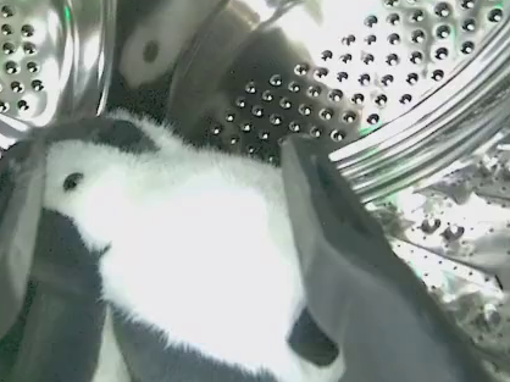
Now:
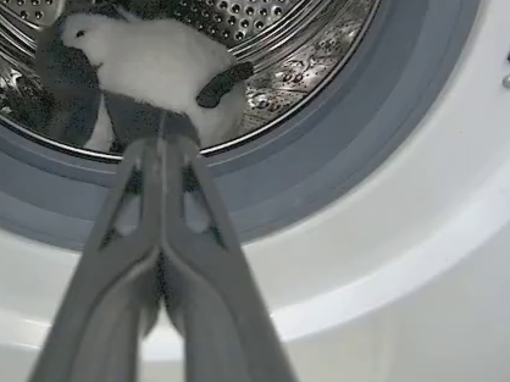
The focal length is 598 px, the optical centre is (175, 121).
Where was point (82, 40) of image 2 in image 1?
[74, 198]
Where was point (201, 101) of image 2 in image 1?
[300, 348]
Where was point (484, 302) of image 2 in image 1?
out of view
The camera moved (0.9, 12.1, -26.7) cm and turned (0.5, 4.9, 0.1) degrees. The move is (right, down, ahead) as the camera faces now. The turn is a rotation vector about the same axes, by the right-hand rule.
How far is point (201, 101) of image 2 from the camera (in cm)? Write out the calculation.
Same point in image 1: (300, 348)
Lens distortion: small
Without the rotation = (300, 348) rotated by (-0.5, -4.9, -0.1) degrees = (248, 351)
Disparity in y = 351 - 101 = 250 px
Pixels from centre = 351 - 121 = 230 px
Depth = (focal length * move down - pixels from centre * move ahead) / disparity = (598 * 12.1 - 230 * (-26.7)) / 250 = (7235.8 - (-6141)) / 250 = 13376.8 / 250 = 53.5 cm
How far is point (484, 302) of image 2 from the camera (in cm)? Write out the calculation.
Same point in image 1: out of view, so can't triangulate
Depth ~ 39.0 cm
